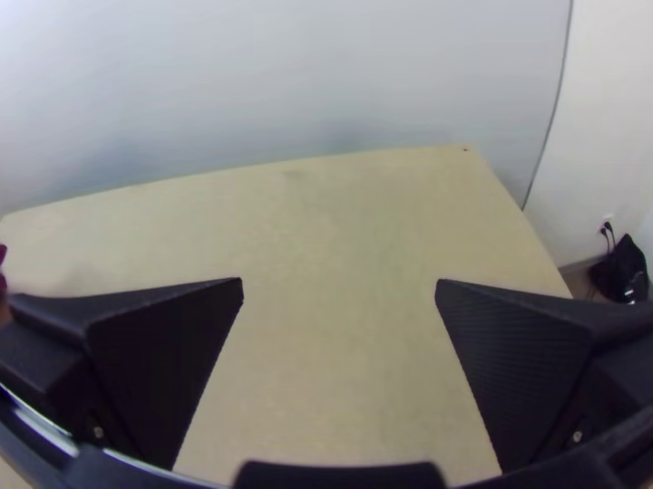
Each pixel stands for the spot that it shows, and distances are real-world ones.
<question>How far do you reckon point [599, 263] is from point [599, 240]? Answer in a sentence.</question>
<answer>distance from point [599, 263] to point [599, 240] is roughly 21.6 cm</answer>
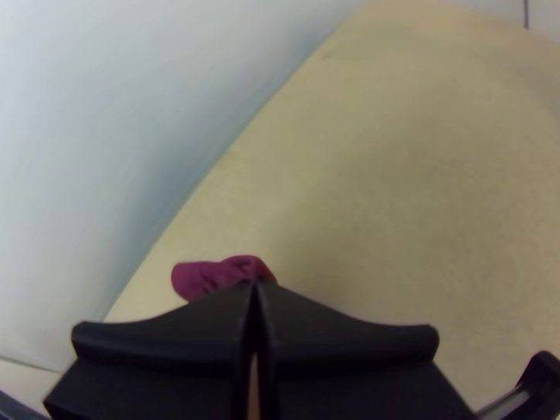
<question>How far do you reckon point [318, 173] is from point [342, 288]? Answer in a sentence.</question>
<answer>distance from point [318, 173] to point [342, 288] is roughly 17.0 cm</answer>
